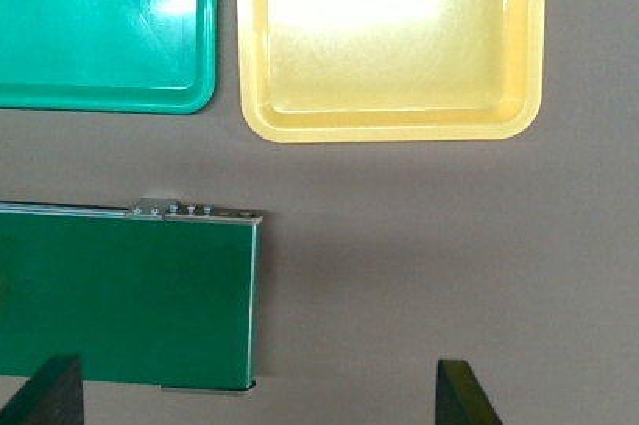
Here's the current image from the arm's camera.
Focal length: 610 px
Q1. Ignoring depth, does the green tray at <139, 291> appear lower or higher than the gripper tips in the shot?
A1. higher

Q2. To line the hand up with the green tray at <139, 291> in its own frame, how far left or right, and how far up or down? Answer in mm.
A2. 128 mm to the left, 99 mm down

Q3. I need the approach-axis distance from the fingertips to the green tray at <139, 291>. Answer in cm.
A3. 34.7 cm

